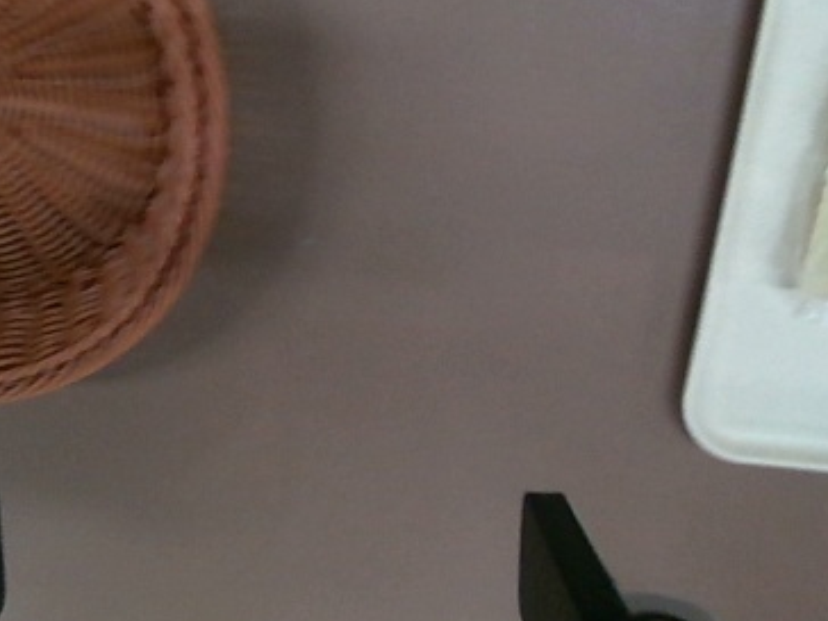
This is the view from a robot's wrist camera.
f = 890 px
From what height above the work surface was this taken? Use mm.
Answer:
around 409 mm
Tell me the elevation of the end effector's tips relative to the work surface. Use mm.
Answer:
around 272 mm
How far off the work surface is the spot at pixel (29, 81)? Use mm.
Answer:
around 15 mm
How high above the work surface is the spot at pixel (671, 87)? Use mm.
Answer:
around 0 mm
